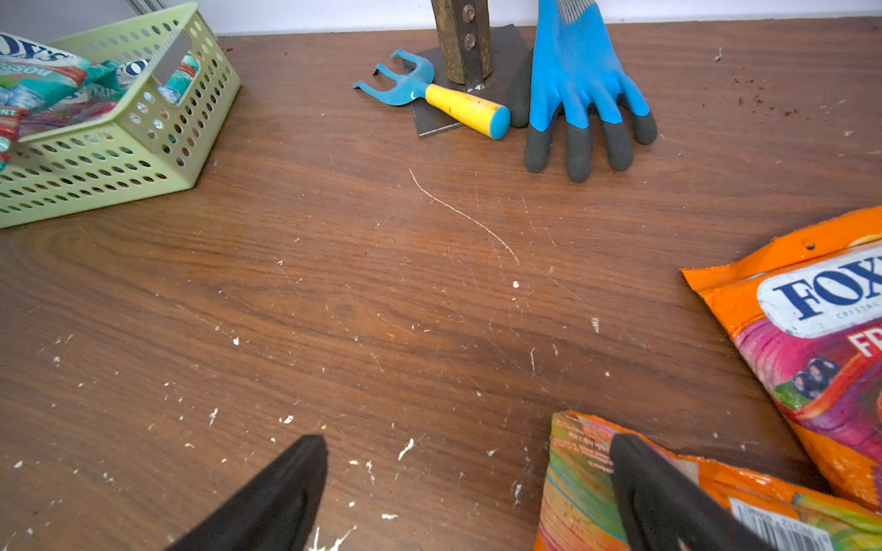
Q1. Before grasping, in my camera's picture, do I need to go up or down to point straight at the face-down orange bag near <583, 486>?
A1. Nudge it down.

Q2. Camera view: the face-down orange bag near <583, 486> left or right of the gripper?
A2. Right, judging by the image.

